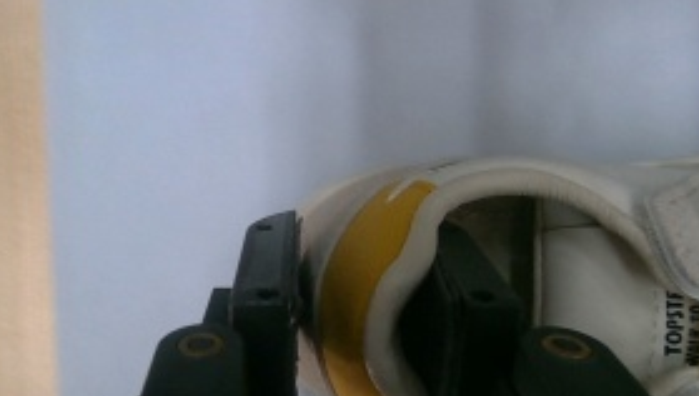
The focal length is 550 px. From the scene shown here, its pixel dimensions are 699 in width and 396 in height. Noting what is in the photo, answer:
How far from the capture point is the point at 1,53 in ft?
0.550

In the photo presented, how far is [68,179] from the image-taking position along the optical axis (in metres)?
0.153

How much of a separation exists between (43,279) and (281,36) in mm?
107

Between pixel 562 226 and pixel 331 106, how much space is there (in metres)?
0.086

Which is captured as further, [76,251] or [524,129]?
[524,129]

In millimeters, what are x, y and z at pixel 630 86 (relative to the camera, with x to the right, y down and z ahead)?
(93, -37, 194)

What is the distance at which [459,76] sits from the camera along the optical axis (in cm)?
18.1

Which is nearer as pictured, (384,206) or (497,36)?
(384,206)

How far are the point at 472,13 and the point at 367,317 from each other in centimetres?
12.9

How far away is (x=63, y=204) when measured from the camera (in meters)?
0.152

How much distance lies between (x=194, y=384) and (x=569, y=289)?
0.236 feet

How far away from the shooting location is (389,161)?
17.5 cm

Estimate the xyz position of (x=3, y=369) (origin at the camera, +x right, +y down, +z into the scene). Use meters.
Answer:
(-0.111, 0.055, 0.162)

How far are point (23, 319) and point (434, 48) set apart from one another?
0.157 metres

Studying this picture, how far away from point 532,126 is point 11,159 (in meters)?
0.169

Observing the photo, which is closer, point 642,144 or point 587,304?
point 587,304

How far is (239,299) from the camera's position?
76 millimetres

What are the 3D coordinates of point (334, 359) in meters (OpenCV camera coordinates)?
(-0.003, 0.027, 0.090)

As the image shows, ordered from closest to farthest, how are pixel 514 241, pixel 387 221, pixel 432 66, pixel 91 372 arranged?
pixel 387 221
pixel 514 241
pixel 91 372
pixel 432 66

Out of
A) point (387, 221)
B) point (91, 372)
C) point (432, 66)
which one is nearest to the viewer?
point (387, 221)

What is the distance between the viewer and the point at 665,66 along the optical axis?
0.647 feet

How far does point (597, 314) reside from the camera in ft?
0.334

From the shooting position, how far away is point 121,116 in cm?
15.6
